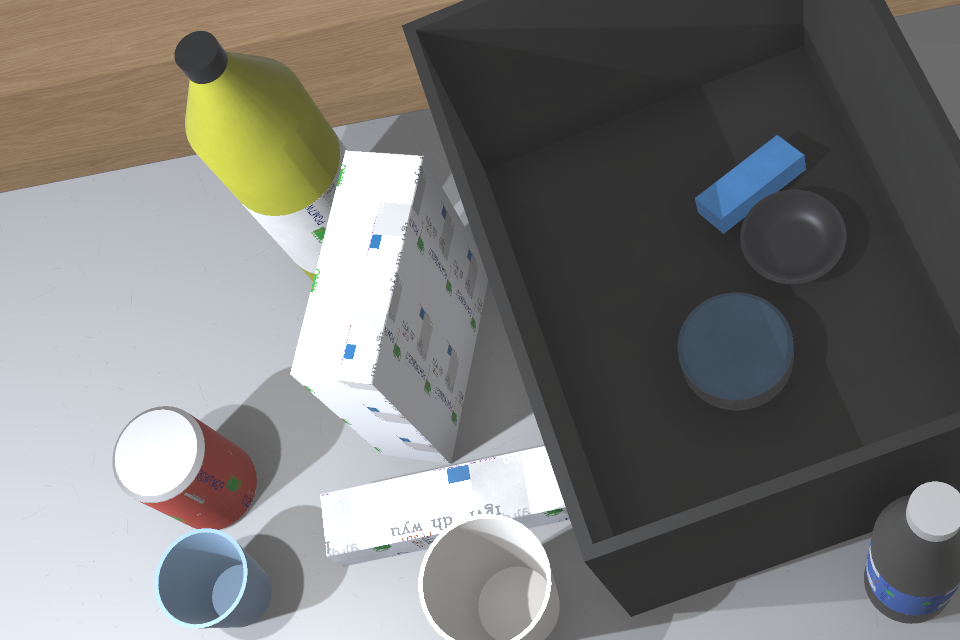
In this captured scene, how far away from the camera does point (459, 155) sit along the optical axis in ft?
2.911

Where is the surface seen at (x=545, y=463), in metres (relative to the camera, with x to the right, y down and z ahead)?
(0.049, 0.106, 0.977)

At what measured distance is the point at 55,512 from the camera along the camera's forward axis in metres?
1.102

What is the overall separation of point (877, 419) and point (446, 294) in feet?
1.085

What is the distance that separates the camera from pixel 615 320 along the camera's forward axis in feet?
3.430

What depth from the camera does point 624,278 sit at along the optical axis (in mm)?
1056

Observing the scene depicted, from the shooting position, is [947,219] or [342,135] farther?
[342,135]

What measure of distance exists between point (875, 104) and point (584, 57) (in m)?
0.220

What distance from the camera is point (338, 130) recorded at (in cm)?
117.2

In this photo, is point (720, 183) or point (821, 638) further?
point (720, 183)

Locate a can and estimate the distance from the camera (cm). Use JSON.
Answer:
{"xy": [184, 469], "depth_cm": 96.6}

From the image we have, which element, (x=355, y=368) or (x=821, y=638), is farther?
(x=821, y=638)

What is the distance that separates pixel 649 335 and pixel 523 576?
0.692 feet

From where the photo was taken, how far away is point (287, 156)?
2.983ft

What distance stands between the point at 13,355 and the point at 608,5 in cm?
60.4

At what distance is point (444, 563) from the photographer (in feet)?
3.031

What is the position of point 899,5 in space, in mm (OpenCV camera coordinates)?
(665, -499, 2093)

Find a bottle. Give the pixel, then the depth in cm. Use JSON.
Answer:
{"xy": [915, 554], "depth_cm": 76.7}

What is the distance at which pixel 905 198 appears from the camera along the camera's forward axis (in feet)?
3.123
